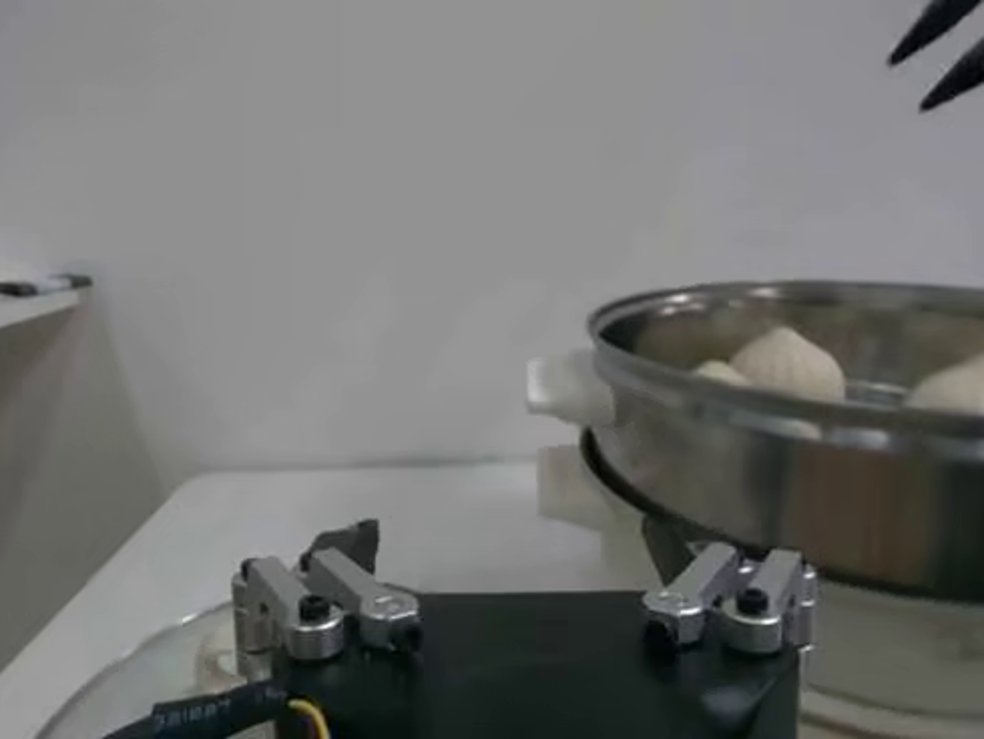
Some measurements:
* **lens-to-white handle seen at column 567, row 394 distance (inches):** 14
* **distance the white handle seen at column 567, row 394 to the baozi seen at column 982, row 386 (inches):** 9
